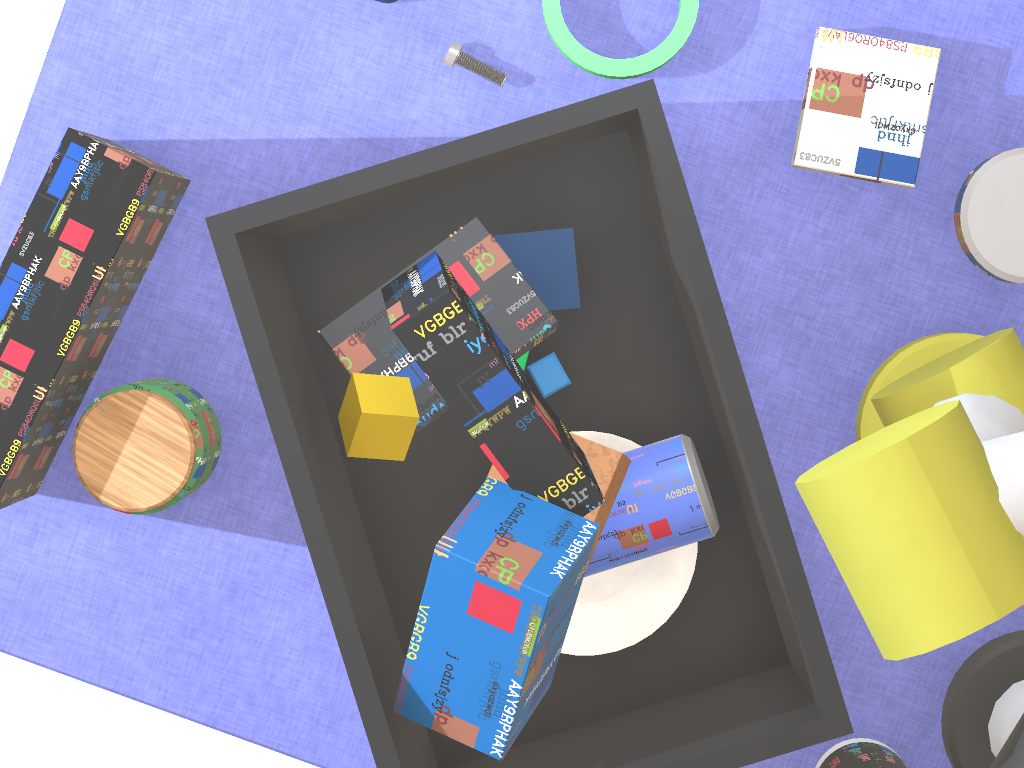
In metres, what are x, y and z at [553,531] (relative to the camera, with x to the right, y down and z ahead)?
(0.023, 0.082, 1.524)

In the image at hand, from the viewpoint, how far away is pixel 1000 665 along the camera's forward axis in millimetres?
1715

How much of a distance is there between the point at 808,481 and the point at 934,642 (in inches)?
4.00

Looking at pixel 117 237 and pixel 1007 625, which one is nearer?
pixel 117 237

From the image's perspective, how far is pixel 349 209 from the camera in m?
1.659

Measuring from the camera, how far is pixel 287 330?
1.652 m

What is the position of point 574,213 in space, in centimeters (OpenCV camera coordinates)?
(4.0, -10.8, 174.0)

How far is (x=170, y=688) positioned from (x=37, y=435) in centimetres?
21.2

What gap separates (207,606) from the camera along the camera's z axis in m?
1.756

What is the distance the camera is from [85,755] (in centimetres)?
253.0

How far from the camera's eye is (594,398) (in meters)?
1.744

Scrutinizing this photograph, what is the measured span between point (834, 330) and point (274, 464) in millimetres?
365

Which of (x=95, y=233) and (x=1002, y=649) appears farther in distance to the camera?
(x=1002, y=649)

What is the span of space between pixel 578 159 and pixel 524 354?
5.13 inches

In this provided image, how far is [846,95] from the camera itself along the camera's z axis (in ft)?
5.613

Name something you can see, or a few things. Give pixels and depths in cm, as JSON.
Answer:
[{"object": "jar", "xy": [146, 445], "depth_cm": 163.6}, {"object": "block", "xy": [548, 375], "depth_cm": 173.4}]

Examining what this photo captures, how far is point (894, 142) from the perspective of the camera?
1711 millimetres

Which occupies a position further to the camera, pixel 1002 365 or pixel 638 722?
pixel 638 722
